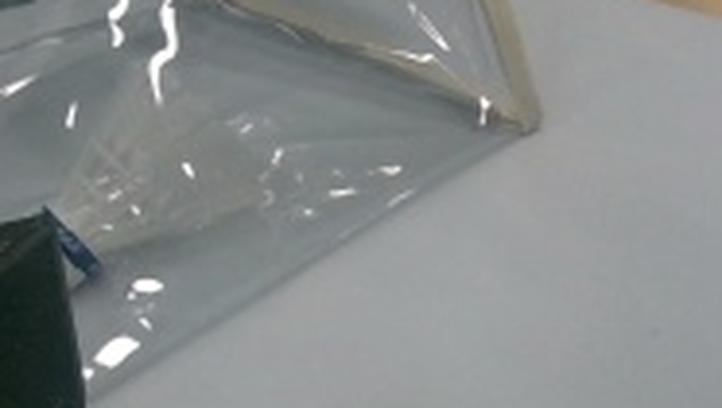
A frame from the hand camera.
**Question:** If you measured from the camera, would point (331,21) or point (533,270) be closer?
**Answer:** point (533,270)

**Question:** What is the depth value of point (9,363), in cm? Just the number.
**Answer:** 7.8

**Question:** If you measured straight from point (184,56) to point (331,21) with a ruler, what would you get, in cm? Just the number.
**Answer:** 7.1

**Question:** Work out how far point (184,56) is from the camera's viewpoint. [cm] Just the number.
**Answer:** 40.3

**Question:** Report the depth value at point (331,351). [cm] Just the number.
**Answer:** 25.1

